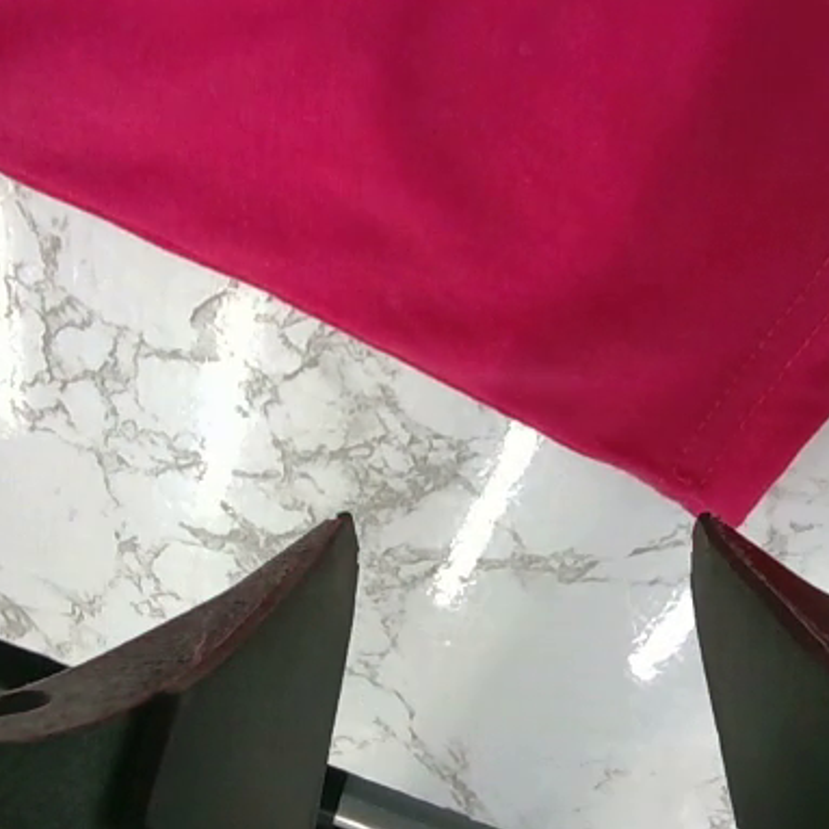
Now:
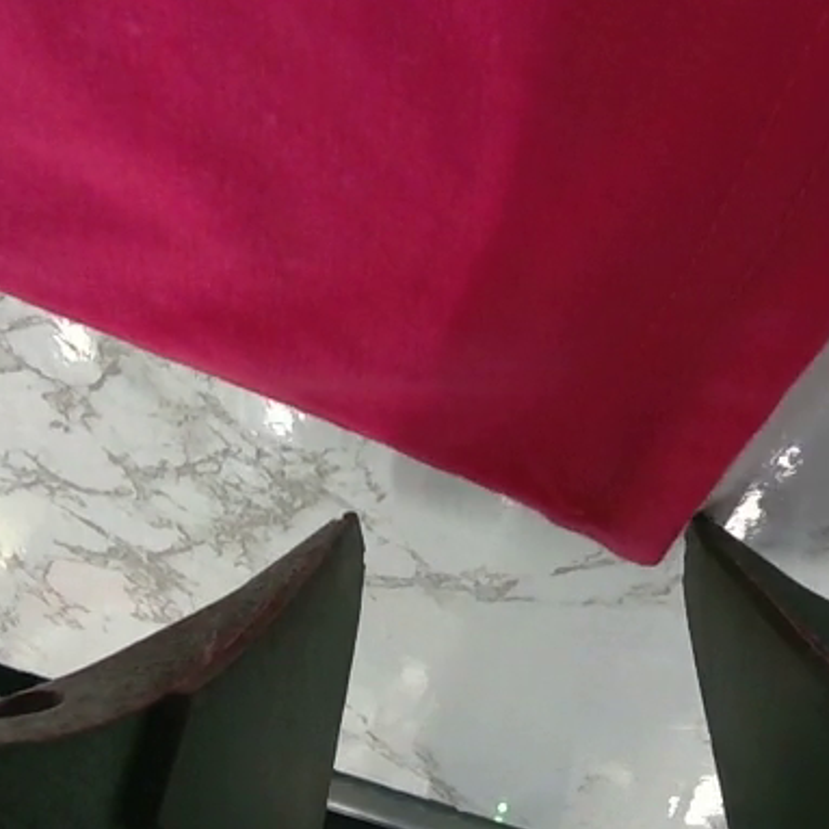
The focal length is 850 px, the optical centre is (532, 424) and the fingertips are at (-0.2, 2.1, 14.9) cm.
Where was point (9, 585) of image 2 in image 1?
[110, 570]
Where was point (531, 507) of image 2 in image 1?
[645, 482]
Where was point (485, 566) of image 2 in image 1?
[573, 547]
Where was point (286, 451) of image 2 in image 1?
[437, 438]
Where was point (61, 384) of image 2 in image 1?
[259, 373]
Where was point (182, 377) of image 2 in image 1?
[370, 371]
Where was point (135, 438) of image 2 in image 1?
[305, 424]
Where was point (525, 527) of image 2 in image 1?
[617, 509]
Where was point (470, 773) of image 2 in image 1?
[498, 771]
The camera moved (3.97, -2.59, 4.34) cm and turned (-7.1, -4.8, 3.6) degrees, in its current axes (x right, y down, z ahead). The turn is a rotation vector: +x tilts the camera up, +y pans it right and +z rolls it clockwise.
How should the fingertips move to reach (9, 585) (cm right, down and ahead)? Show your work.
Same point in image 1: (110, 570)
Lens distortion: small
With the camera's turn undone = (110, 570) rotated by (7.1, 4.8, -3.6) degrees = (207, 483)
Parallax in x = 207 - 9 = 198 px
Pixels from centre = 207 - 532 = -325 px
Depth = (focal length × move right - pixels from centre × move ahead) / parallax = (850 × 3.97 - (-325) × 4.34) / 198 = (3374.5 - (-1410.5)) / 198 = 4785 / 198 = 24.2 cm
Right of the camera ≈ -15.1 cm
Down from the camera ≈ 4.6 cm
From the fingertips = (right, down, depth) - fingertips = (-15.1, 4.6, 24.2) - (-0.2, 2.1, 14.9) = (-14.9, 2.5, 9.3) cm
Between the fingers? no
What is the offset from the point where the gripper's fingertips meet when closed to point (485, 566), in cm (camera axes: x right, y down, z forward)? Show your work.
Same point in image 1: (573, 547)
Lens distortion: small
With the camera's turn undone = (573, 547) rotated by (7.1, 4.8, -3.6) degrees = (648, 436)
Parallax in x = 648 - 485 = 163 px
Pixels from centre = 648 - 532 = 116 px
Depth = (focal length × move right - pixels from centre × move ahead) / parallax = (850 × 3.97 - 116 × 4.34) / 163 = (3374.5 - 503.44) / 163 = 2871.06 / 163 = 17.6 cm
Right of the camera = (x - centre x) × depth / focal length = (485 - 532) × 17.6 / 850 = -1.0 cm
Down from the camera = (y - centre y) × depth / focal length = (566 - 424) × 17.6 / 850 = 2.9 cm
From the fingertips = (right, down, depth) - fingertips = (-1.0, 2.9, 17.6) - (-0.2, 2.1, 14.9) = (-0.8, 0.8, 2.7) cm
Between the fingers? no
